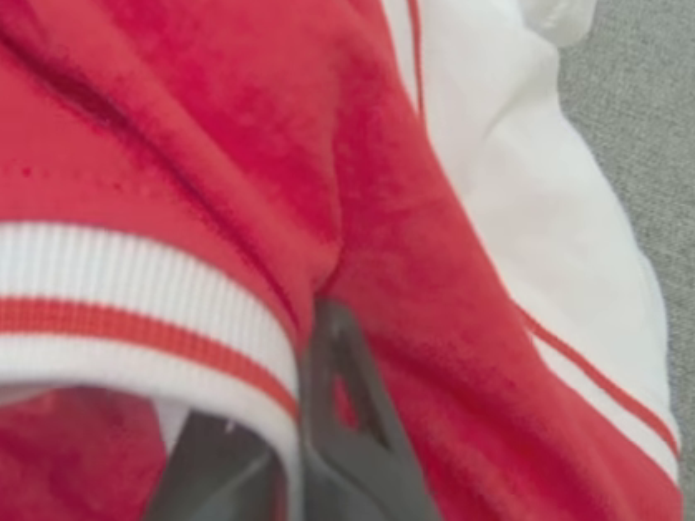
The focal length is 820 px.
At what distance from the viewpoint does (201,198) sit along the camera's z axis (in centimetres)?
9.4

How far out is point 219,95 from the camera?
0.326 feet

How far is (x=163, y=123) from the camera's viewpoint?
0.09 meters

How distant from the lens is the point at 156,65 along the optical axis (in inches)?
3.87

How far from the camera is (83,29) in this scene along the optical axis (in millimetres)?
93

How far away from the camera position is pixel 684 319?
163mm
